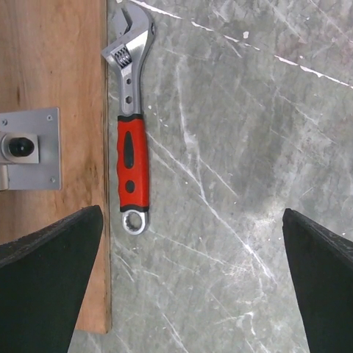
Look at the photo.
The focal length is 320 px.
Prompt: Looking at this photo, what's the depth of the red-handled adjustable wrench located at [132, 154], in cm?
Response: 36cm.

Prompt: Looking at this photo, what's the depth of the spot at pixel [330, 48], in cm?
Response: 29cm.

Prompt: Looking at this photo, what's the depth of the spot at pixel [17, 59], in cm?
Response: 42cm.

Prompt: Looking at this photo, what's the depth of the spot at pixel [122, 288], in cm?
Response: 38cm.

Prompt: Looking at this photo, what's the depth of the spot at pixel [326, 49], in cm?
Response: 29cm.

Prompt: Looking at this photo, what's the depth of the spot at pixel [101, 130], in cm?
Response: 38cm.

